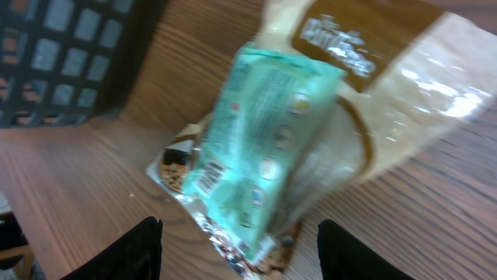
The overall length of the teal plastic packet works out to 5 inches.
From the lens, the teal plastic packet is about 6 inches away.
